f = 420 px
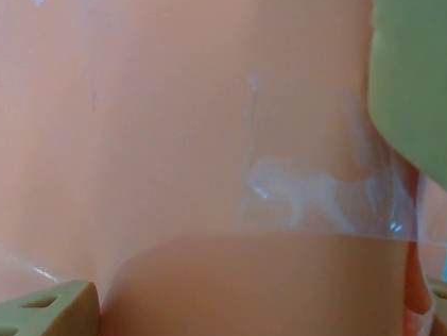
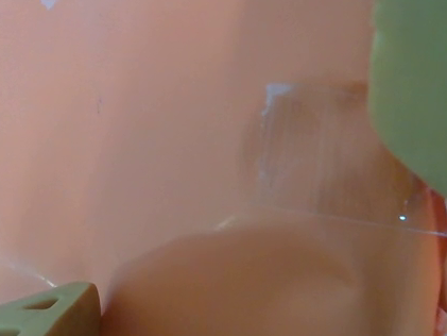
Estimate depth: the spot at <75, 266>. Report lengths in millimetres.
approximately 102 mm
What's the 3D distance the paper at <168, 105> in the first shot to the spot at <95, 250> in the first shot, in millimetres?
approximately 38 mm
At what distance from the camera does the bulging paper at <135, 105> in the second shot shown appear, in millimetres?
approximately 96 mm
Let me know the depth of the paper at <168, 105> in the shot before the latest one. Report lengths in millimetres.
approximately 90 mm
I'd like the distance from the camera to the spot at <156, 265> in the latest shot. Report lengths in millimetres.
approximately 86 mm
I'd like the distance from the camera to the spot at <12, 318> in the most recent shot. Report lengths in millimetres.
approximately 77 mm
